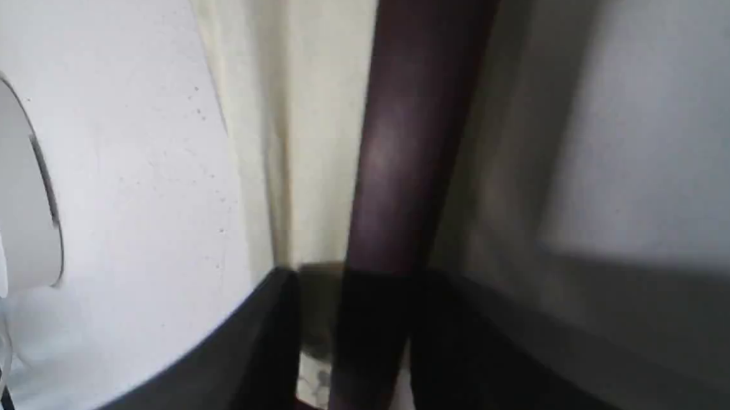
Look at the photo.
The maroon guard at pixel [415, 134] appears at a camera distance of 83 mm.
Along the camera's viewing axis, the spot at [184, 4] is 167 mm out.
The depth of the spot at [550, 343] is 103 mm.
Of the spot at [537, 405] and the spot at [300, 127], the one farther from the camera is the spot at [300, 127].
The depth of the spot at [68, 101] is 279 mm.
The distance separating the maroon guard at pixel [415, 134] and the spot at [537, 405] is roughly 38 mm.
